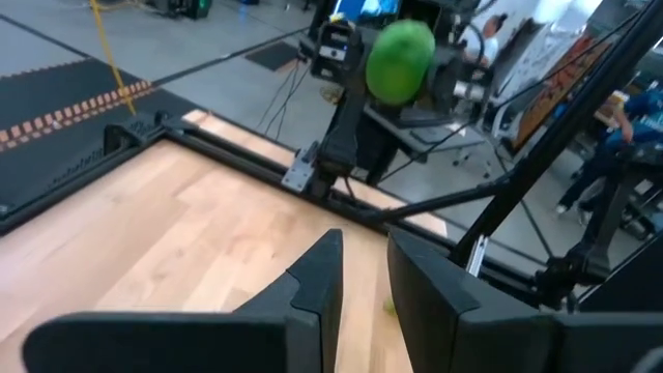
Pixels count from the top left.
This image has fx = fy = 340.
Input: 1 in: is the lime wider than that?
Output: Yes.
Input: Estimate the physical length of the lime from the picture.
Output: Probably 2.5 in.
Input: If I'm looking through this camera, how far away is the lime?
Output: 9.5 in or so.
